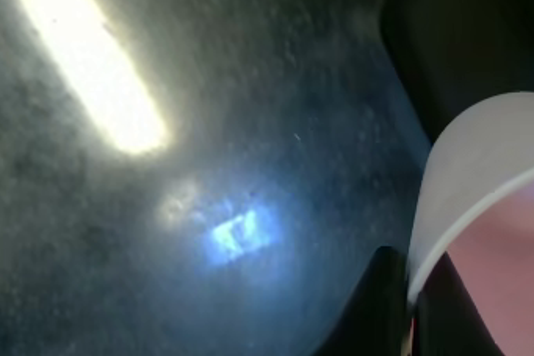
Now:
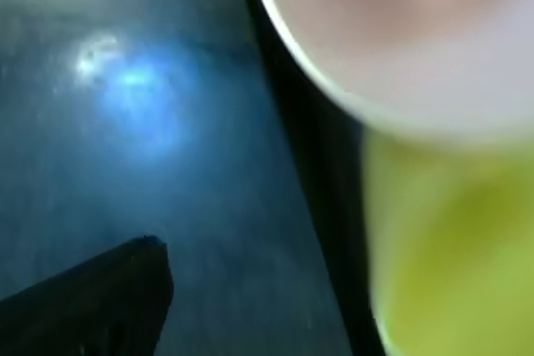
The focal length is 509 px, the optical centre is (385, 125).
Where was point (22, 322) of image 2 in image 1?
on the gripper
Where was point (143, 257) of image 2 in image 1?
on the gripper
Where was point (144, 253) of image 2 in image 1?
on the gripper
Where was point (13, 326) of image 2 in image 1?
on the gripper
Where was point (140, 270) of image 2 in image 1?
on the gripper
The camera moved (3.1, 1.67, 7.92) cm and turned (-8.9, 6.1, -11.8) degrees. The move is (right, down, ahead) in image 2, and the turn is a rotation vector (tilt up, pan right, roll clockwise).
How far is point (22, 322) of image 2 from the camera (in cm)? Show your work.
In image 1: it moves with the camera, so can't triangulate
Depth by eye ≈ 6.9 cm
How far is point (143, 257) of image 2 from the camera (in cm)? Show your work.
In image 1: it moves with the camera, so can't triangulate
Depth by eye ≈ 9.8 cm
